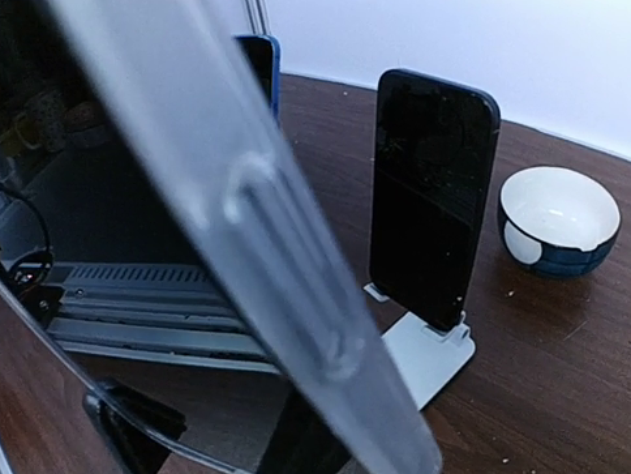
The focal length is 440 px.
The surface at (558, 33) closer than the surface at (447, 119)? no
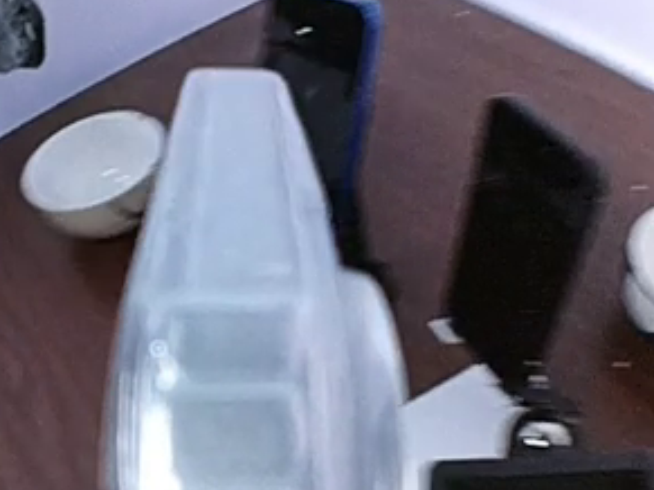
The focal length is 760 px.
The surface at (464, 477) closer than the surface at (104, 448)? yes
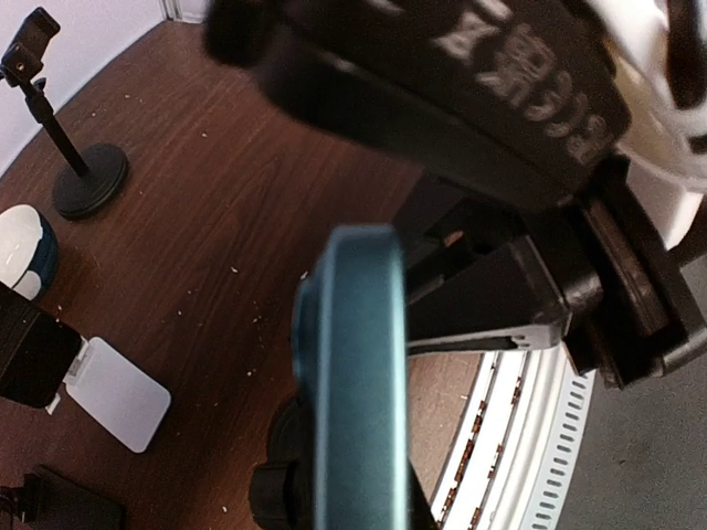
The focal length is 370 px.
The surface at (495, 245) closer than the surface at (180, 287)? yes
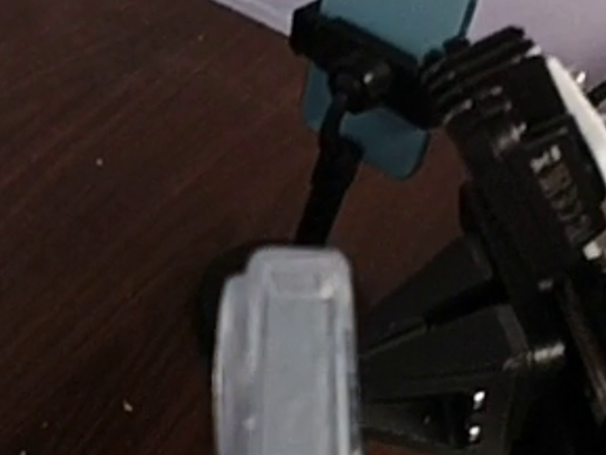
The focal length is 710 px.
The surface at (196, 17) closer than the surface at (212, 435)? no
